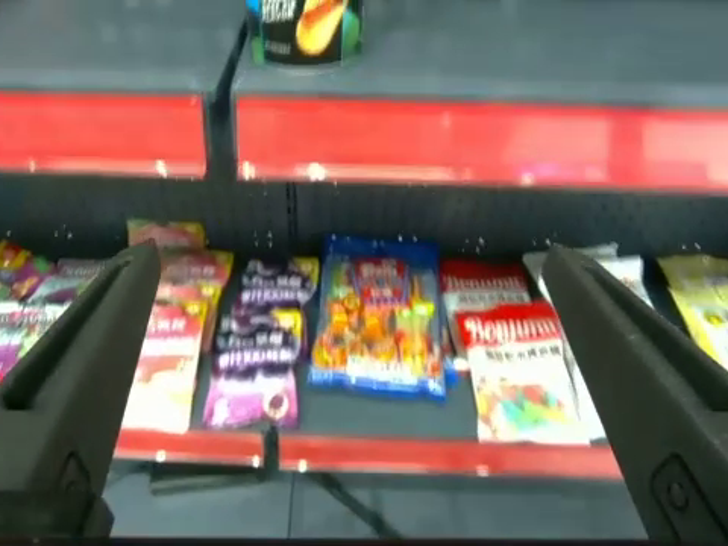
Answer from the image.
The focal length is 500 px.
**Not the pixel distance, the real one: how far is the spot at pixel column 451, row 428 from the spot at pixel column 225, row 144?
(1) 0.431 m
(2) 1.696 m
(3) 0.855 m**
(1) 0.431 m

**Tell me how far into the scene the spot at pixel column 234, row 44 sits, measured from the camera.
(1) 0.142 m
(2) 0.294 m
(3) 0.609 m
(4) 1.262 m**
(2) 0.294 m

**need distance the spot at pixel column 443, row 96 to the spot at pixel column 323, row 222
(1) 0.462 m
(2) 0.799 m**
(1) 0.462 m

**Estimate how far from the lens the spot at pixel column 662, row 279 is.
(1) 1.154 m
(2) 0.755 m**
(2) 0.755 m

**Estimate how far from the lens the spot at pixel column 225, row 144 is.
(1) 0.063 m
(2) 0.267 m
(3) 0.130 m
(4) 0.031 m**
(2) 0.267 m

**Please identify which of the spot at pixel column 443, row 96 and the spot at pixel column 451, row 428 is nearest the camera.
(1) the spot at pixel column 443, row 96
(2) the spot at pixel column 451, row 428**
(1) the spot at pixel column 443, row 96

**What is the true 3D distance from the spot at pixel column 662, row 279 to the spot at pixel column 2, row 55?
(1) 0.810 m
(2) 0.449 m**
(1) 0.810 m

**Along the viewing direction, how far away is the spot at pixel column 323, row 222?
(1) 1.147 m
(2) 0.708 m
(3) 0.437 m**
(2) 0.708 m

